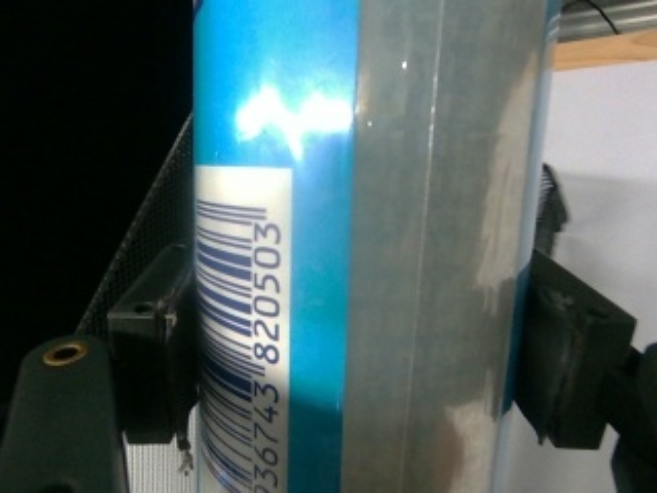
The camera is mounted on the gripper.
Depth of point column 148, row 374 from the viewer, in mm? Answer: 69 millimeters.
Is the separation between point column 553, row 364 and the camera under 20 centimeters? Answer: Yes.
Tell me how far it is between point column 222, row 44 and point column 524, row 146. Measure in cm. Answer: 4.4 centimeters.
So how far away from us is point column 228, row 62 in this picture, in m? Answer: 0.060 meters.
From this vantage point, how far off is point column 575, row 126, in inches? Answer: 11.9 inches.
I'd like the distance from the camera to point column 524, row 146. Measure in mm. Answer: 63 millimeters.
